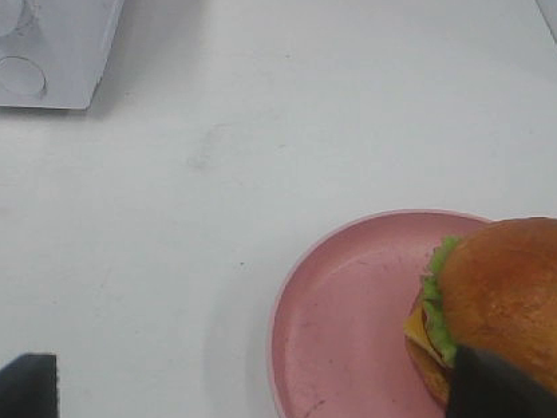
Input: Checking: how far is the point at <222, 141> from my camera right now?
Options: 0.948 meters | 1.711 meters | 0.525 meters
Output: 0.525 meters
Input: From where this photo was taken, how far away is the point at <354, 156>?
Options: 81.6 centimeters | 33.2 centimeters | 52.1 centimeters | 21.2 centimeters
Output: 52.1 centimeters
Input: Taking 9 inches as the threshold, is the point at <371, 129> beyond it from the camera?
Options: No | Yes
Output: Yes
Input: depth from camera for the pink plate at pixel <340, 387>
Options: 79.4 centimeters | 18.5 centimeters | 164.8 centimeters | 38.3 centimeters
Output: 38.3 centimeters
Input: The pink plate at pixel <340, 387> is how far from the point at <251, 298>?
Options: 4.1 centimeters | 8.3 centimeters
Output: 8.3 centimeters
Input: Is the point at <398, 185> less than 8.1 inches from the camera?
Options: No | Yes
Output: No
